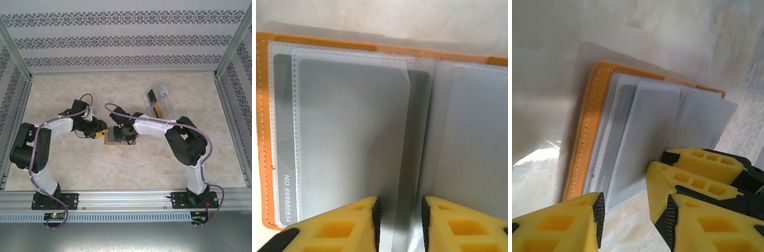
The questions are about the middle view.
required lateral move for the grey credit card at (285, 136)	left
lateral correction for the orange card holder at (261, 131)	left
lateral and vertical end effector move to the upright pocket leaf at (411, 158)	right 0.2 in, then up 0.9 in
